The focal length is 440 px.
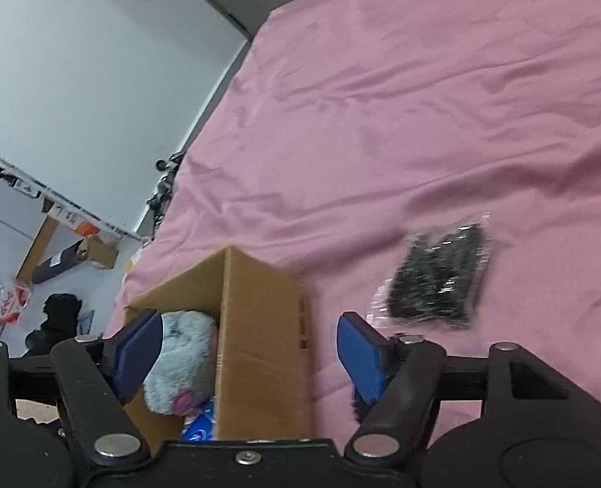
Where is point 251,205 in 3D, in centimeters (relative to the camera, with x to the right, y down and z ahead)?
(-5.3, -4.2, 47.3)

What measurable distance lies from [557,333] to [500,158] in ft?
0.434

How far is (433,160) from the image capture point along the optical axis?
0.343 m

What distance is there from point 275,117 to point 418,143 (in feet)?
0.709

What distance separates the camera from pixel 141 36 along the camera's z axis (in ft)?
4.448

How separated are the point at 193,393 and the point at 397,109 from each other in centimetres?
30.9

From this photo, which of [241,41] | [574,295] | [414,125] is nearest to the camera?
[574,295]

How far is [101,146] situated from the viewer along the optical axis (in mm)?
1361

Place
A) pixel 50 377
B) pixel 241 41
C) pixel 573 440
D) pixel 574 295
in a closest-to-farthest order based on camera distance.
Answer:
pixel 573 440 < pixel 50 377 < pixel 574 295 < pixel 241 41

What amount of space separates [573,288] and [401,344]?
0.190 m

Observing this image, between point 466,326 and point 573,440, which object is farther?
point 466,326

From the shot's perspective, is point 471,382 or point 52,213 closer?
point 471,382

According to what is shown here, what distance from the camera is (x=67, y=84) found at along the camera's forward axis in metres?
1.227

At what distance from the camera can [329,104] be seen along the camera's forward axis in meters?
0.463

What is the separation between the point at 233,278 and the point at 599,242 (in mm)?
246

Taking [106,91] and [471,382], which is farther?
[106,91]

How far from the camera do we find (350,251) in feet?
1.160

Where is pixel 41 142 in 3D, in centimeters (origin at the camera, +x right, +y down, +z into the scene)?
(-83.6, -32.3, 122.3)

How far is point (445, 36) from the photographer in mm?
389

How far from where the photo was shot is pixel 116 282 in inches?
60.48

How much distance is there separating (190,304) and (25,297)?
2.225m

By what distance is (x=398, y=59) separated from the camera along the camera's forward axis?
1.375ft

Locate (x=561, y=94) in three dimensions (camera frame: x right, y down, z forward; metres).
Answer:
(0.202, -0.108, 0.279)
